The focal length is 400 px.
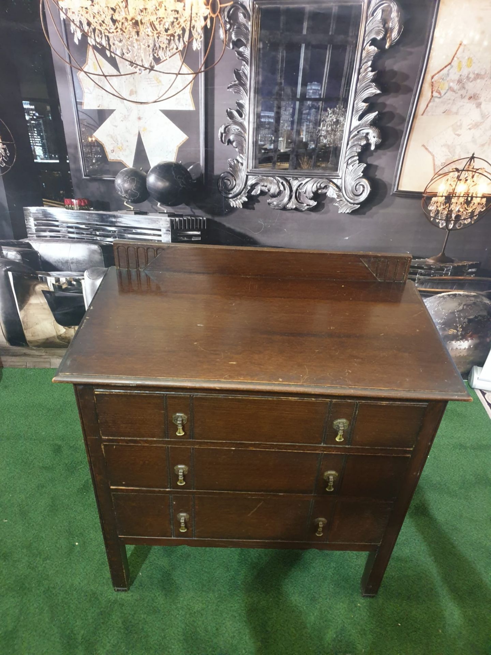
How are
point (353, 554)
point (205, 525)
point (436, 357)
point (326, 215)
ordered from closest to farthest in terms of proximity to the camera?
point (436, 357), point (205, 525), point (353, 554), point (326, 215)

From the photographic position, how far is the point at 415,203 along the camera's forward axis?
232 cm

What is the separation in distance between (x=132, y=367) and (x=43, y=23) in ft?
6.38

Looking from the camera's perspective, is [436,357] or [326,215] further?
[326,215]

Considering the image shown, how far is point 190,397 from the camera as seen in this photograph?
4.16 ft

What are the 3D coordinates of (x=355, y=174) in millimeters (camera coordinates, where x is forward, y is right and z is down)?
(2201, 600, -834)

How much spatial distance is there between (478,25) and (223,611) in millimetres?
2897

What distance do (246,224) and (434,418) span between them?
152 cm

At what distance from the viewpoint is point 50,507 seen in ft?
6.84

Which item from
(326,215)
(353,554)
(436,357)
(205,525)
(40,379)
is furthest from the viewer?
(40,379)

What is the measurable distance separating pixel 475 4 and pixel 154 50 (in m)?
1.52

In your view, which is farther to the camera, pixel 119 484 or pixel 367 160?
pixel 367 160

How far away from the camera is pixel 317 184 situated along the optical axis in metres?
2.24

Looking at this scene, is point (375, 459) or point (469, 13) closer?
point (375, 459)

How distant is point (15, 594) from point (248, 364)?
4.89 feet

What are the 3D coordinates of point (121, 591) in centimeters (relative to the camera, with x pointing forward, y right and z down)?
(176, -54, 115)

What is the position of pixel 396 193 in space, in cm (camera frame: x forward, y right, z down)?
(227, 85, -75)

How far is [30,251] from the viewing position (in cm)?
258

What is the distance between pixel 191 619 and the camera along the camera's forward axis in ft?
5.50

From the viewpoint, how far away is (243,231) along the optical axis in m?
2.39

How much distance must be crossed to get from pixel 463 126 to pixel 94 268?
230cm

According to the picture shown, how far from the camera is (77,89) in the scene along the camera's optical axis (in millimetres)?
2135

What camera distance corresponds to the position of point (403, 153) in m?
2.17
